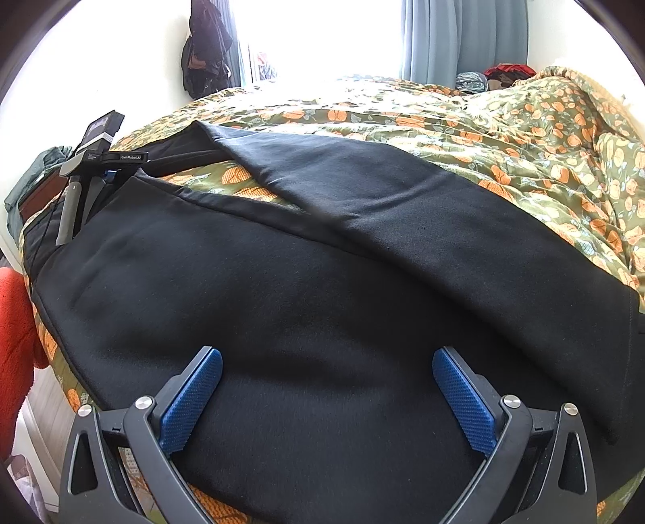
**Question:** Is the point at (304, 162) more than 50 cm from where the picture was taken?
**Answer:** no

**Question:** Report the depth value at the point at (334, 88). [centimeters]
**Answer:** Approximately 81.4 cm.

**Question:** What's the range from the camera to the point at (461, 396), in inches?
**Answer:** Looks like 3.1 in.

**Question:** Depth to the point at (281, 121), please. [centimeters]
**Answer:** Depth: 41.1 cm.

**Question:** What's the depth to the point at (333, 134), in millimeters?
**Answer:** Approximately 346 mm.

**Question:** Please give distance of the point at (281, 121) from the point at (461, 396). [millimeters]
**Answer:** Around 505 mm, point to point.

